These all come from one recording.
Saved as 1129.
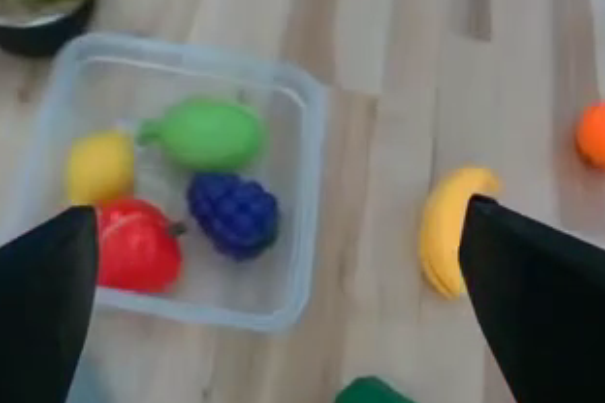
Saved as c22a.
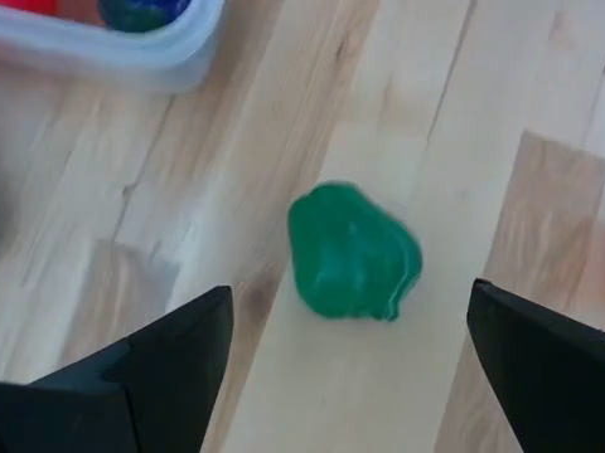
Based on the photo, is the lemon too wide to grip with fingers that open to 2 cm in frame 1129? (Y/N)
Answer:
Y
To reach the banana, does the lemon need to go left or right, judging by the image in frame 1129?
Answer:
right
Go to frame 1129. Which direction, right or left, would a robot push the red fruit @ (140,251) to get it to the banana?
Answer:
right
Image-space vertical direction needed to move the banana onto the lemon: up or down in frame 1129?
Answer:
up
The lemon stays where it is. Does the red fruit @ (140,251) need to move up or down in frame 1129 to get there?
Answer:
up
